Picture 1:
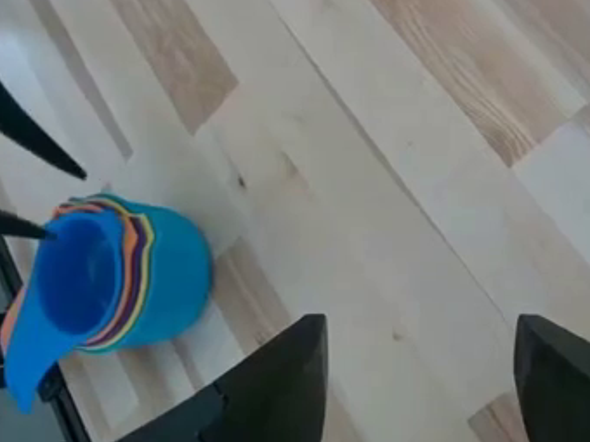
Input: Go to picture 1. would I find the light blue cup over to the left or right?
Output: left
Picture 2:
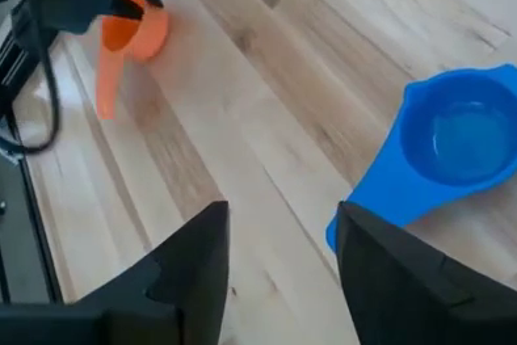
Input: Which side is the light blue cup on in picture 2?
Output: right
